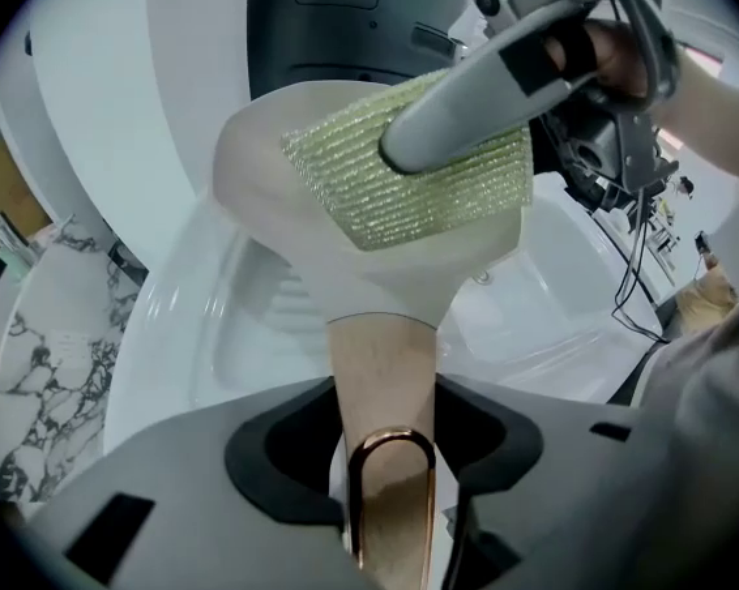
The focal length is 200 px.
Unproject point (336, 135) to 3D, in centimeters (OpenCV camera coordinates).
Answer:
(-1.6, -7.1, 7.3)

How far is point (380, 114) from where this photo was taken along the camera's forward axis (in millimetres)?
66

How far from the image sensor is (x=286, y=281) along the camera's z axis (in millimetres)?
163

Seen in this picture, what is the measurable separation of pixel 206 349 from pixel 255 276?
0.230 feet

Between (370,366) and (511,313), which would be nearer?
(370,366)

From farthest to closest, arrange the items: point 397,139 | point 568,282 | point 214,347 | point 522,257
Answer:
point 522,257 > point 568,282 > point 214,347 > point 397,139

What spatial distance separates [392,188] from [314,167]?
0.131 feet

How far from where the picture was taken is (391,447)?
2.58 inches

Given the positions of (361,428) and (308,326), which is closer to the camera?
(361,428)

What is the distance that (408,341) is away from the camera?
0.301ft

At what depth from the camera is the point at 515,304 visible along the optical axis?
349mm

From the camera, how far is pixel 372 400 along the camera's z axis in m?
0.075

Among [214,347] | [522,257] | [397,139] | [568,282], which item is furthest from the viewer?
[522,257]

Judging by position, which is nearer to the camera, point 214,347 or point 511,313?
point 214,347

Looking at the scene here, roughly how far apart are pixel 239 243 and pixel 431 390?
0.597ft

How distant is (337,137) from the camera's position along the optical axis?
0.074m

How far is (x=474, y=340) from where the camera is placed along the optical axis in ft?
1.035

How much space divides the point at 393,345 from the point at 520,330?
0.368m

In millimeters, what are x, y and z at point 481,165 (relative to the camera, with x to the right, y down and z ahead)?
(54, -64, 77)

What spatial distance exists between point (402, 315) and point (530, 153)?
11.0cm

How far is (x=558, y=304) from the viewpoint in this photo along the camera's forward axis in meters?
0.337

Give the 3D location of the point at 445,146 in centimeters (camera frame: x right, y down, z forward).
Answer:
(2.8, -5.6, 6.0)

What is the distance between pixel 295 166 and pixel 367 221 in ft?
0.154
